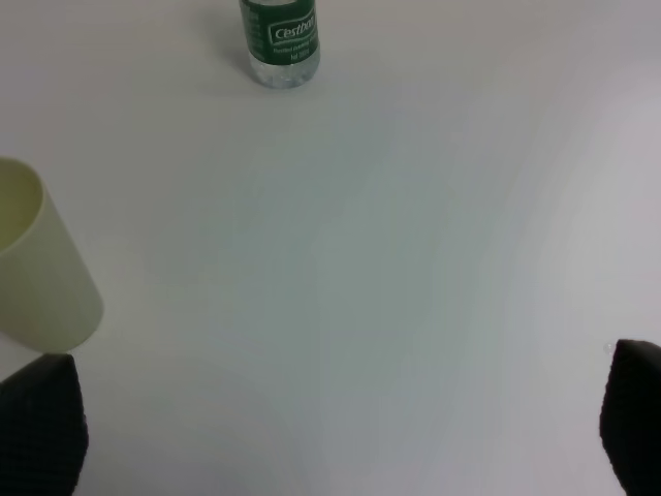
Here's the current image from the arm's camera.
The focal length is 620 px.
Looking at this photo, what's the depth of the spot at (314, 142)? About 47.6 cm.
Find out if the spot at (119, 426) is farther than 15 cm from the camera Yes.
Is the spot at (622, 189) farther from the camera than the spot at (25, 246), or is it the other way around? The spot at (622, 189).
